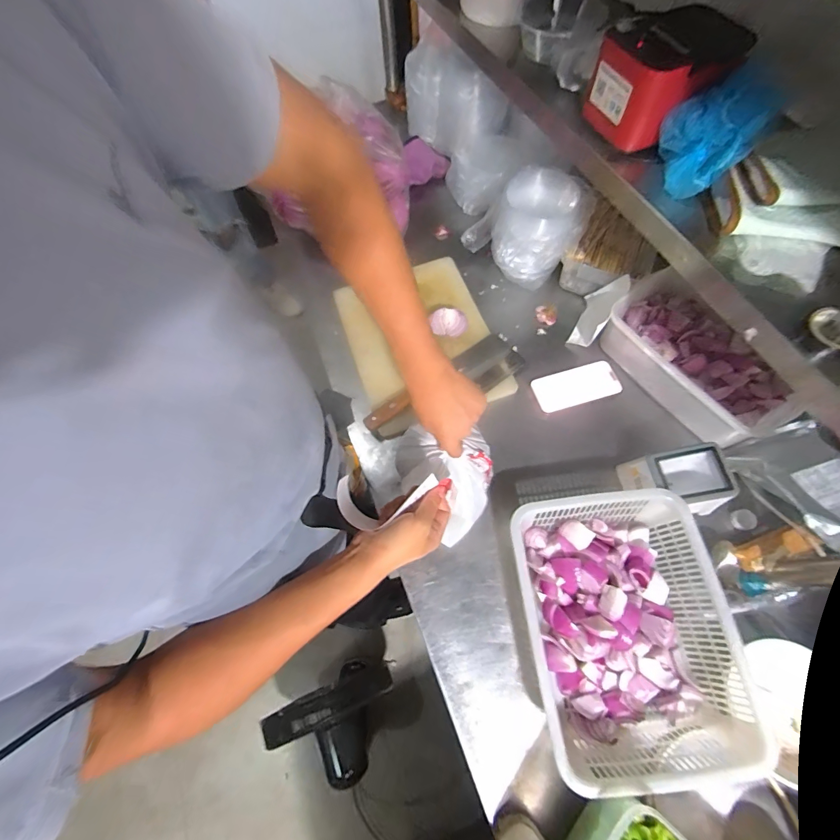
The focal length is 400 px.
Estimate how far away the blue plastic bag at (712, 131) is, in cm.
49.7
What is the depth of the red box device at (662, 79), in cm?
53.3
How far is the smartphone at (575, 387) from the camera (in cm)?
77.0
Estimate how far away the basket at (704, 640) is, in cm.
55.4
